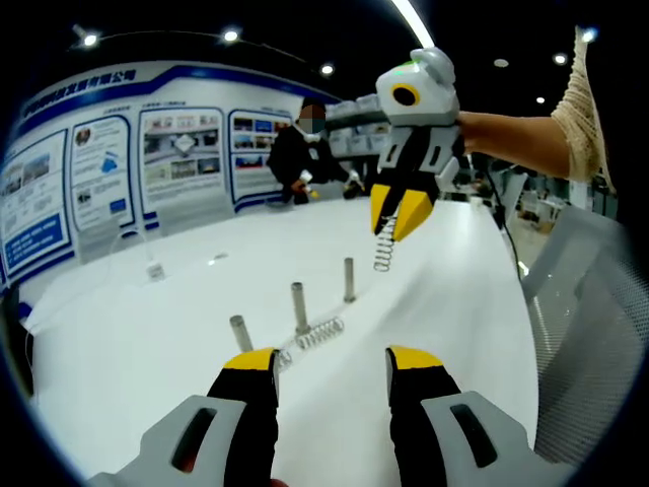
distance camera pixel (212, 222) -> 103.8 centimeters
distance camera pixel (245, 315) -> 25.2 centimeters
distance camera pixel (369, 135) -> 227.3 centimeters
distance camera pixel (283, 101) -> 234.6 centimeters
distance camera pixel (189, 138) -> 159.3 centimeters
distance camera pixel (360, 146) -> 240.7 centimeters
